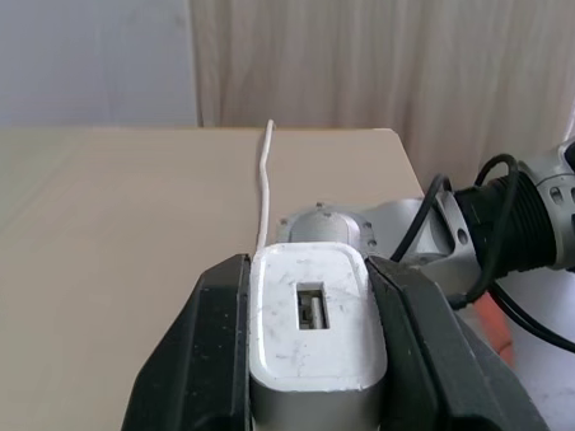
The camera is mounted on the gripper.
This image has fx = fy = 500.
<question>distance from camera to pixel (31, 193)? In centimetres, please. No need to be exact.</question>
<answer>51 cm</answer>
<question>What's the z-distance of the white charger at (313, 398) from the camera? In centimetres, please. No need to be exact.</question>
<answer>7 cm</answer>
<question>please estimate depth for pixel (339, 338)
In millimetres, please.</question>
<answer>78 mm</answer>
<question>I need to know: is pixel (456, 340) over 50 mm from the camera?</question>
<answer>Yes</answer>
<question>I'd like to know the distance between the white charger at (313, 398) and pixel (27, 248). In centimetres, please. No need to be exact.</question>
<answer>41 cm</answer>
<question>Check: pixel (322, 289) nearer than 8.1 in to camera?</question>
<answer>Yes</answer>
